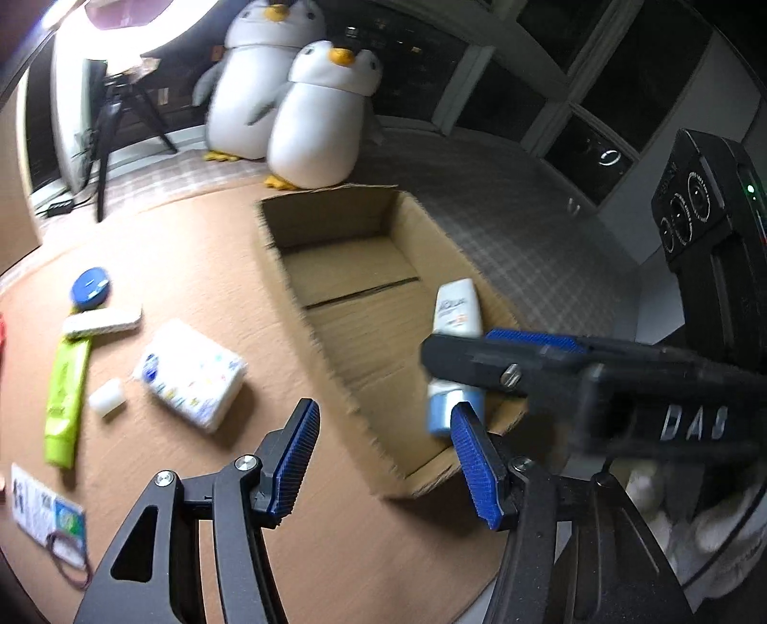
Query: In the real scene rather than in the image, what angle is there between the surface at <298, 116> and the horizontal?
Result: approximately 78 deg
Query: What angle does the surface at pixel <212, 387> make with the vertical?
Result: approximately 88 deg
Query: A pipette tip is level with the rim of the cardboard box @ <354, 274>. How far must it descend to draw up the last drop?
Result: approximately 6 centimetres
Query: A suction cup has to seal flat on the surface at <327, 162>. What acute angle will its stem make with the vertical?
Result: approximately 88 deg
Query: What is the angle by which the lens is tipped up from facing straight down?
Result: approximately 41 deg
